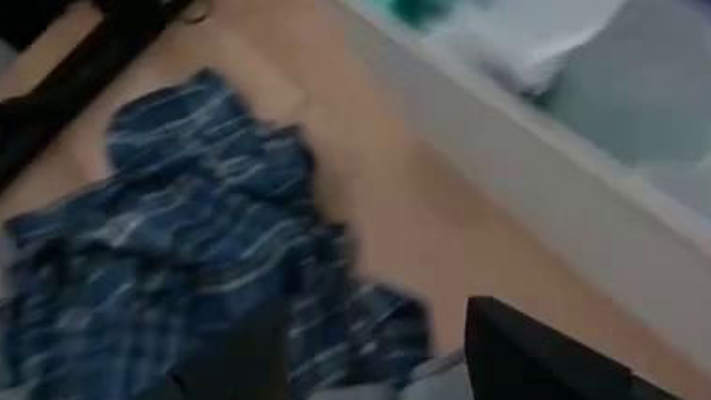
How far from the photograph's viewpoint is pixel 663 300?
0.304 m

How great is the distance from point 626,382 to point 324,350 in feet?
1.137

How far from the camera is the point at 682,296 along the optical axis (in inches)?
10.62

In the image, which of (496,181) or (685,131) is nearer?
(685,131)

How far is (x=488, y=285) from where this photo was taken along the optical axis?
42.4 cm

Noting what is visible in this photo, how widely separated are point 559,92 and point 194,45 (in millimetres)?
518

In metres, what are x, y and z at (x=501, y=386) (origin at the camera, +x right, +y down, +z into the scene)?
(0.021, 0.028, 0.090)

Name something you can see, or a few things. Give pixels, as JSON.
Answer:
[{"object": "white bin", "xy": [596, 216]}]

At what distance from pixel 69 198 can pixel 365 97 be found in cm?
32.9

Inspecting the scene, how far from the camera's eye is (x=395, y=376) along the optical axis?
1.343 ft

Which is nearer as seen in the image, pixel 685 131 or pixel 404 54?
pixel 685 131

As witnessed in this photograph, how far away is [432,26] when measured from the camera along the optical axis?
254 millimetres

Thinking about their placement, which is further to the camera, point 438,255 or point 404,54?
point 438,255

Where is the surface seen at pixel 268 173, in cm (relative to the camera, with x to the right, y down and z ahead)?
(-6.7, -2.0, 46.4)

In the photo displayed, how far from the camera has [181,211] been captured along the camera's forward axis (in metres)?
0.446

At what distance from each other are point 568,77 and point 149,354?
31.0 centimetres

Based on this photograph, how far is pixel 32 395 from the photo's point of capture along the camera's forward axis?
1.435 feet

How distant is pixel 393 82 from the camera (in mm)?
373
